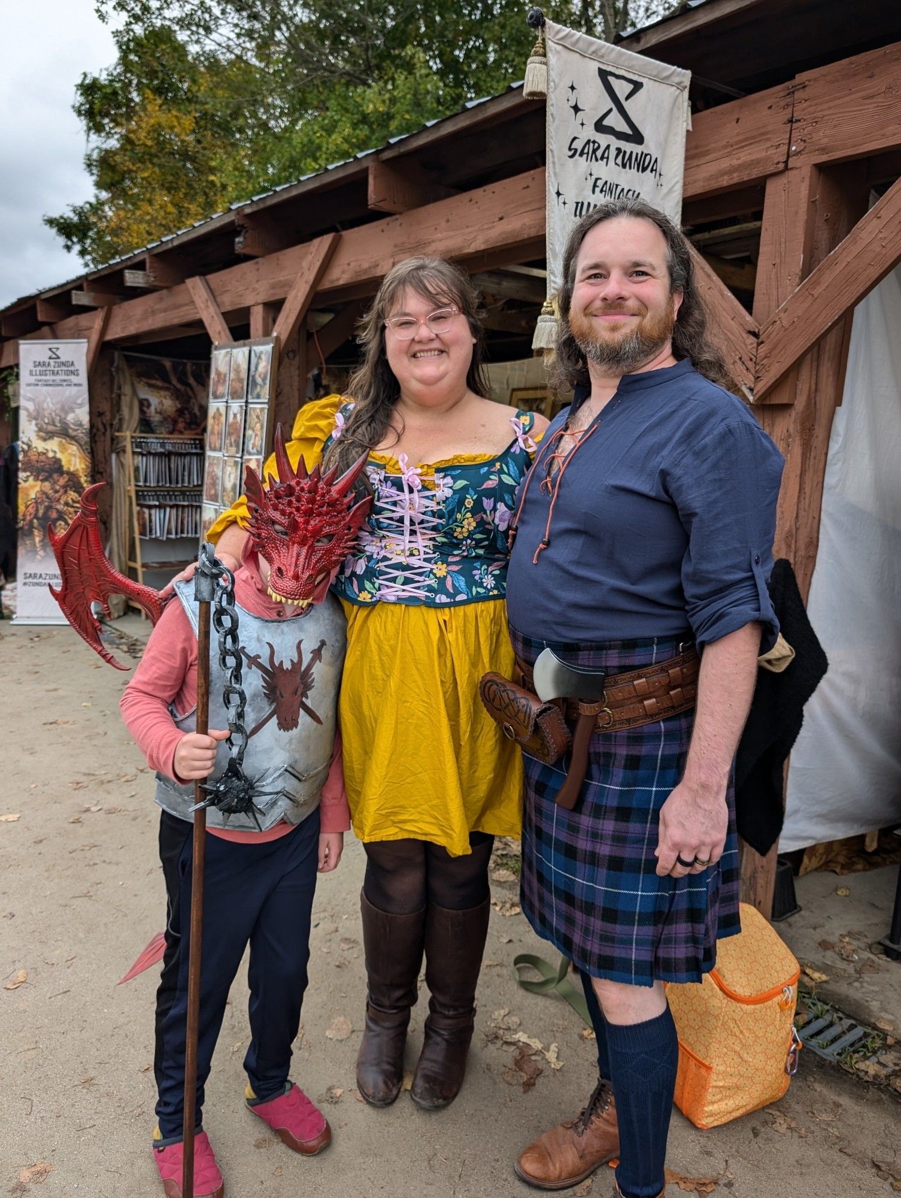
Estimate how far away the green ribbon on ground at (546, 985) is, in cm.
270.7
